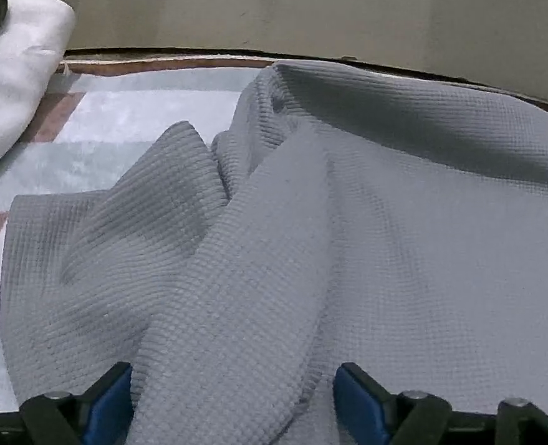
how far apart the spot at (520, 286) and the checked rug seen at (76, 155)
(Unit: inches) No need to be exact.

9

Compute the depth of the grey waffle-knit shirt seen at (444, 255) in camera coordinates. (Unit: inches) No need to be exact.

8

Which is at a greater distance from the camera, the spot at (482, 295) or the checked rug seen at (76, 155)?

checked rug seen at (76, 155)

the spot at (538, 180) further than 6 in from cam

yes

